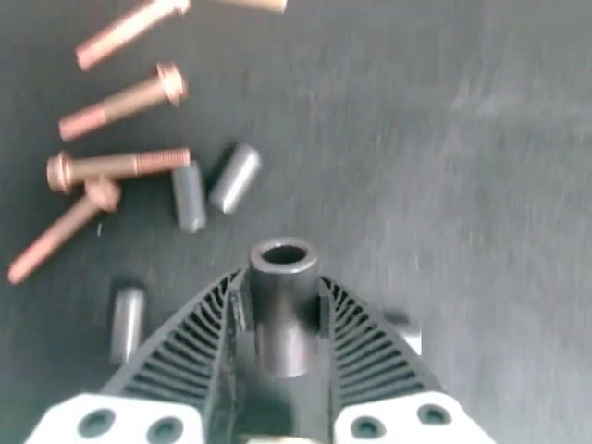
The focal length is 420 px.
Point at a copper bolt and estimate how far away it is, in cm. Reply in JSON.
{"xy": [104, 193], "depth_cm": 22.9}
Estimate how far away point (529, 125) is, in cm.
25.1
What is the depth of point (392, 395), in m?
0.084
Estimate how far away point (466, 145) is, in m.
0.249
